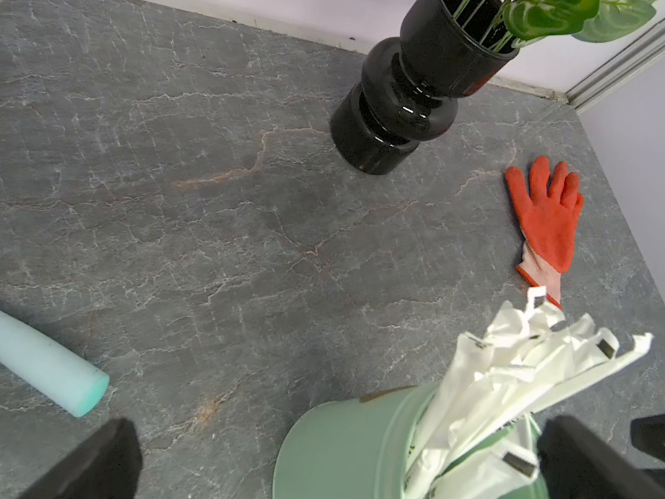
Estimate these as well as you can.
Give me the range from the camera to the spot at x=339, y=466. ~23.7 cm.
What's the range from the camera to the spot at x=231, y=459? ~30.5 cm.
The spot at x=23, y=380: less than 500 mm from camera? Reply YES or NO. YES.
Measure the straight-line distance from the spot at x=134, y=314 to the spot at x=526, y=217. ~46.1 cm.
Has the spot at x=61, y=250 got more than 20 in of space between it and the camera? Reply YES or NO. NO.
